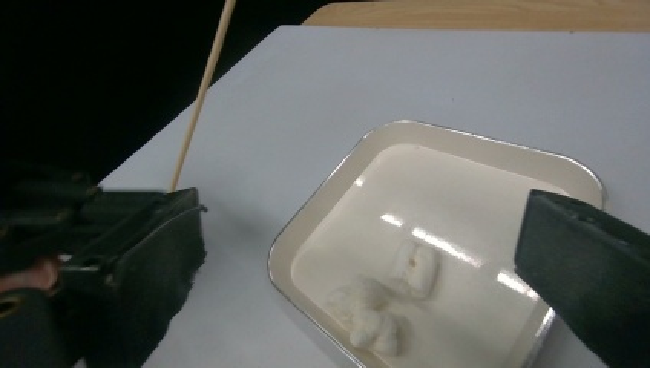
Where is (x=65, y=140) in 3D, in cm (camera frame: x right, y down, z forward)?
(-66.5, -11.5, 84.8)

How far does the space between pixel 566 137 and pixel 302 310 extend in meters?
0.191

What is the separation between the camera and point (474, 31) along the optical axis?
309 millimetres

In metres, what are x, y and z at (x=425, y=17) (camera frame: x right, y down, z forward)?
(0.122, -0.201, 0.397)

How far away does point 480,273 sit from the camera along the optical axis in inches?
6.88

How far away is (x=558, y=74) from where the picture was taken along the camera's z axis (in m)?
0.237

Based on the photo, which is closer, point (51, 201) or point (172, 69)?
point (51, 201)

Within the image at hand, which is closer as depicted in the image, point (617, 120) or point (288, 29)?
point (617, 120)

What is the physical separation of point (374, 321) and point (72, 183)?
18.0cm

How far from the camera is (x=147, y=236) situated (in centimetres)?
6.7

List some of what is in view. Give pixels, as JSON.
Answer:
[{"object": "skewer", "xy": [203, 92]}]

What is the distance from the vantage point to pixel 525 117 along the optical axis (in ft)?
0.742

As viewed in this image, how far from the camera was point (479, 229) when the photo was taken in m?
0.190

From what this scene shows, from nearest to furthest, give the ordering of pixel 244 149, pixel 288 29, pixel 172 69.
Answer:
pixel 244 149 → pixel 288 29 → pixel 172 69

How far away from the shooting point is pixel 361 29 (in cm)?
40.2

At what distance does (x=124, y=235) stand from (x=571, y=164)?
0.662ft

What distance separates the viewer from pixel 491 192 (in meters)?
0.200

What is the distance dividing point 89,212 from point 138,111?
868mm
